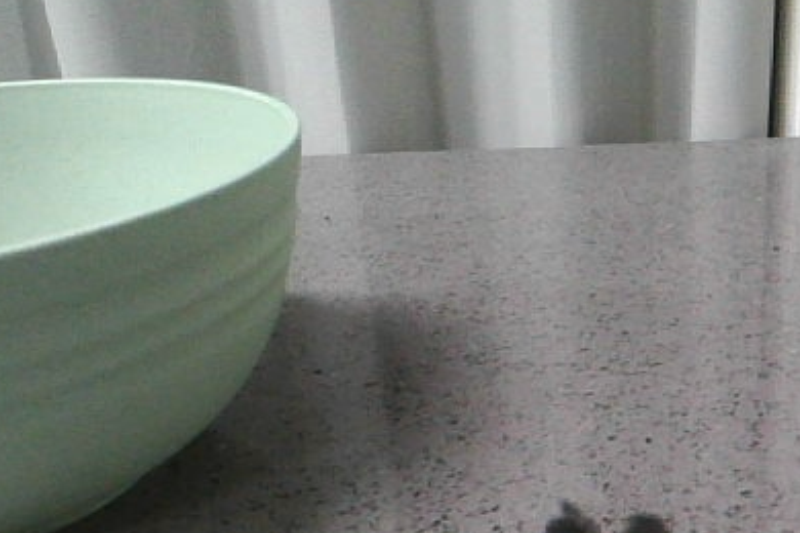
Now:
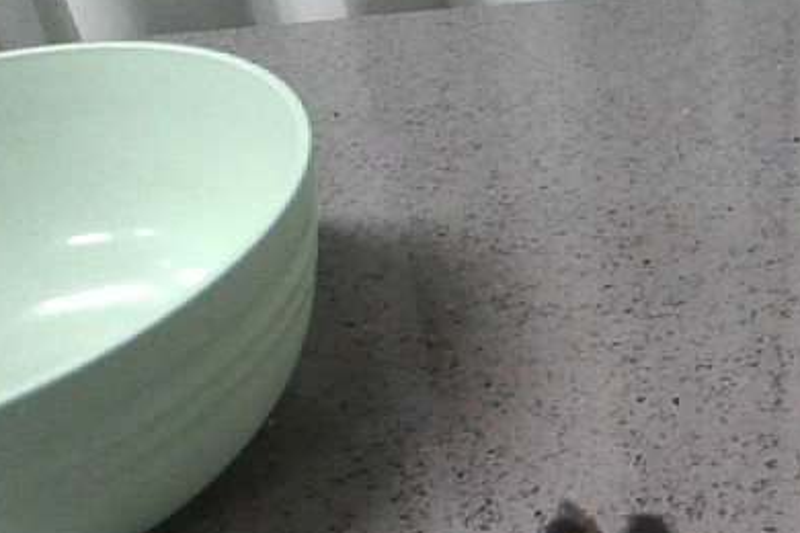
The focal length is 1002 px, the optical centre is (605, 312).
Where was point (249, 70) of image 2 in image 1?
[248, 94]
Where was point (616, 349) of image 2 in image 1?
[589, 398]
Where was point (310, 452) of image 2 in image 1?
[259, 471]
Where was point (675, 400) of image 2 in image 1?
[648, 439]
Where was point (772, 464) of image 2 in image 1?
[747, 493]
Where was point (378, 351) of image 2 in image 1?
[343, 393]
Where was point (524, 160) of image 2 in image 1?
[508, 256]
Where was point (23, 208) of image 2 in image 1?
[3, 234]
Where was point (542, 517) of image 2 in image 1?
[501, 530]
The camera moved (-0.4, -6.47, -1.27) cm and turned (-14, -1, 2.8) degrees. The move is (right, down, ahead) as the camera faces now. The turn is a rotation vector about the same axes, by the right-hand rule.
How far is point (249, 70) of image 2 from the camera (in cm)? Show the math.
In image 1: (248, 94)
Lens distortion: small
Corrected for the turn = (248, 94) rotated by (14, 1, -2.8) degrees = (220, -160)
Shift in y = -160 − 70 = -230 px
Pixels from centre = -160 − 312 = -472 px
Depth = (focal length × move down − pixels from centre × move ahead) ÷ shift = (1002 × (-6.47) − (-472) × (-1.27)) ÷ (-230) = (-6482.94 − 599.44) ÷ (-230) = -7082.38 ÷ (-230) = 30.8 cm
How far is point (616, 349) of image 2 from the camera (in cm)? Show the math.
In image 1: (589, 398)
Lens distortion: small
Corrected for the turn = (589, 398) rotated by (14, 1, -2.8) degrees = (605, 152)
Shift in y = 152 − 349 = -197 px
Pixels from centre = 152 − 312 = -160 px
Depth = (focal length × move down − pixels from centre × move ahead) ÷ shift = (1002 × (-6.47) − (-160) × (-1.27)) ÷ (-197) = (-6482.94 − 203.2) ÷ (-197) = -6686.14 ÷ (-197) = 33.9 cm
